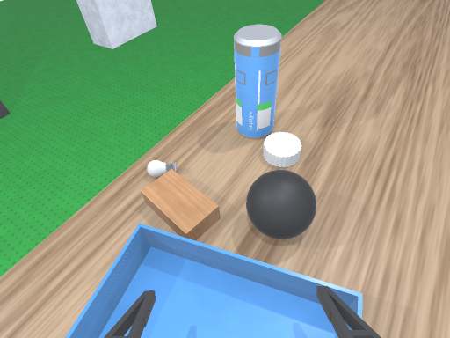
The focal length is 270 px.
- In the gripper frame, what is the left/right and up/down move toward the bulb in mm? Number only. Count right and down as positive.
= (-84, -9)
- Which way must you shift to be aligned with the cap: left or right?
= right
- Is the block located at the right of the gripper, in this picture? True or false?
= False
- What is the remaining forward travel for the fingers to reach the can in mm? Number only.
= 224
